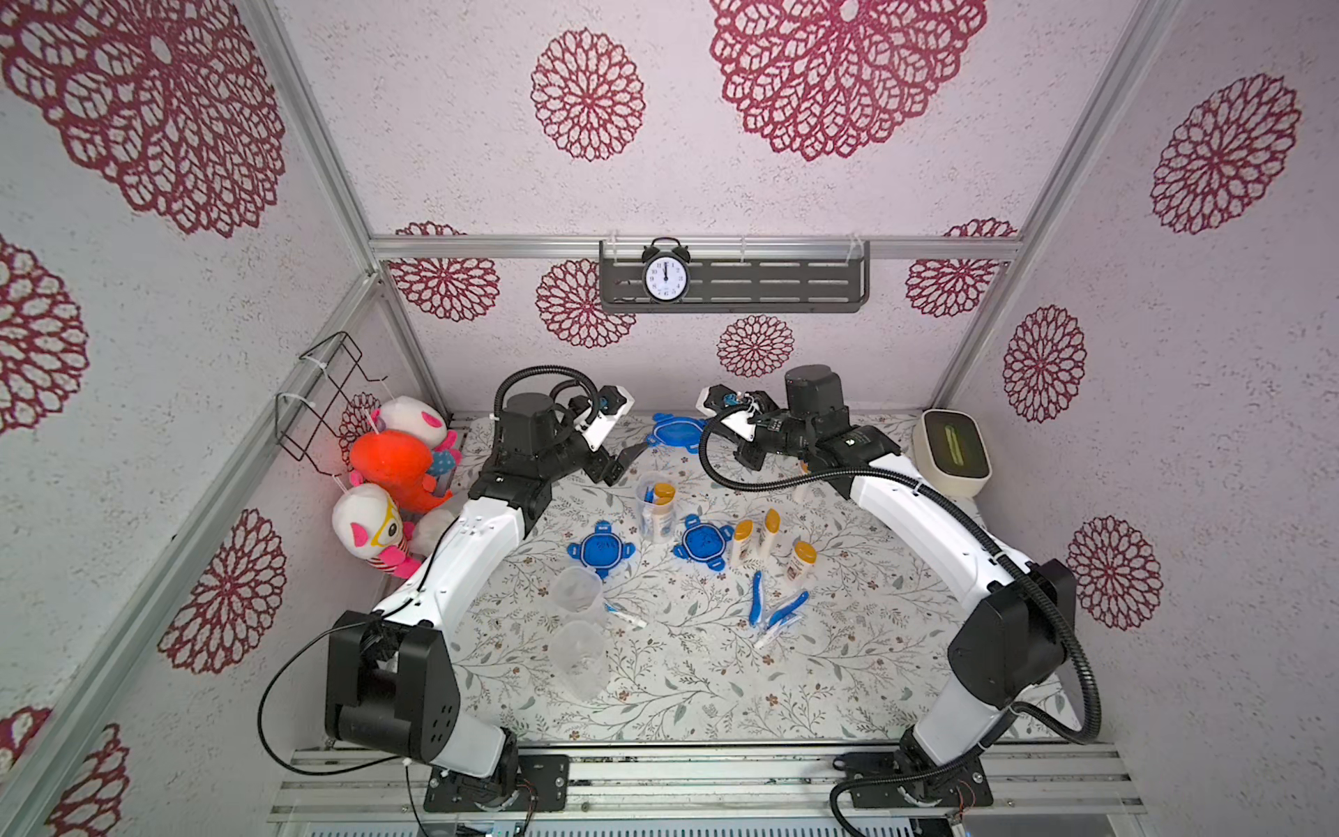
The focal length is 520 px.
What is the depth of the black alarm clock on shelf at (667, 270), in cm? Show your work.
Real size ≈ 12.2 cm
Endpoints: (667, 236), (667, 303)
Size in pixels = 303 − 236 = 67 px
Depth = focal length × real size ÷ size in pixels = 520 × 12.2 ÷ 67 = 94.7 cm
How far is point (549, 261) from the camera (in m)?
0.989
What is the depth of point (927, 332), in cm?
112.2
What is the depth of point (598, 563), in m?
0.990
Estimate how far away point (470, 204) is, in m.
0.903
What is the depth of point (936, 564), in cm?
52.2
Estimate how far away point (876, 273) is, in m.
1.020
